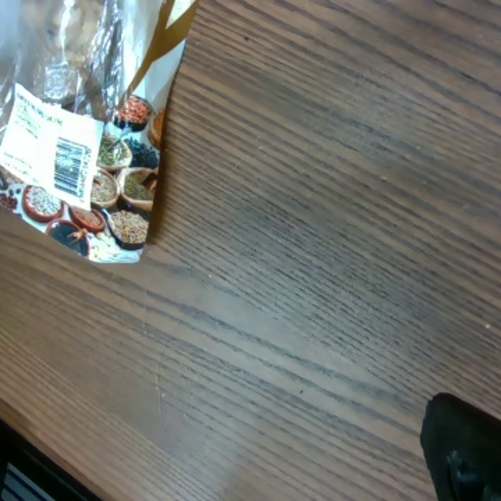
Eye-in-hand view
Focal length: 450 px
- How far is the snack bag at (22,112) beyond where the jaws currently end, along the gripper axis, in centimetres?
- 12.3 cm.
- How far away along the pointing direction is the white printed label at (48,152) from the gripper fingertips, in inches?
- 4.5 in.
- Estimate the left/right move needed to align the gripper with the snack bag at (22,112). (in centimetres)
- Left 7.9 cm.
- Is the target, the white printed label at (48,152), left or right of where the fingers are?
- Left.
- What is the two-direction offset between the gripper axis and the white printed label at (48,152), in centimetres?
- Left 6.8 cm, up 3.0 cm.
